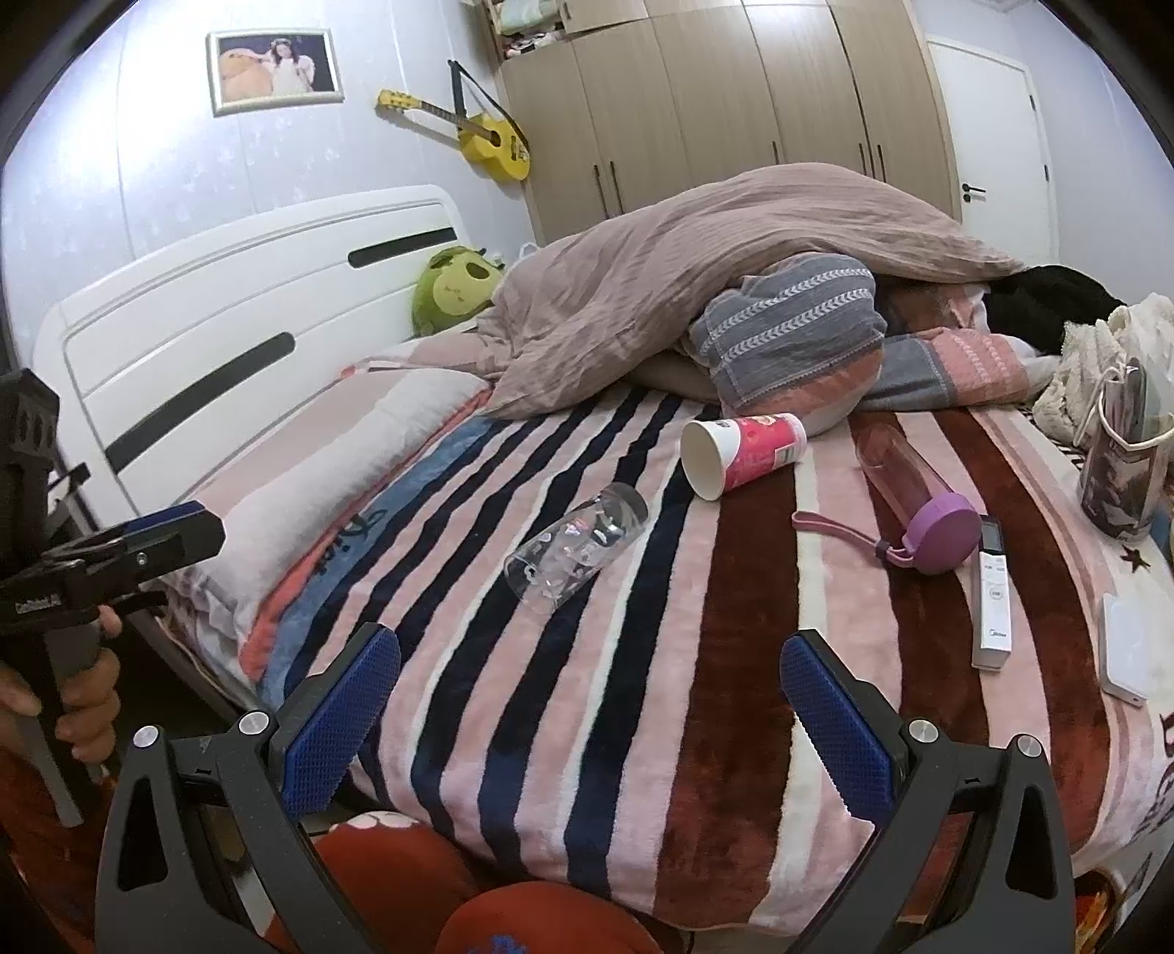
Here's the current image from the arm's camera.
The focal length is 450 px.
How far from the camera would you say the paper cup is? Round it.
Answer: 41 cm
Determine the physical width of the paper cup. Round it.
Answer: 6 cm
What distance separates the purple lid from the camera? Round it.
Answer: 27 cm
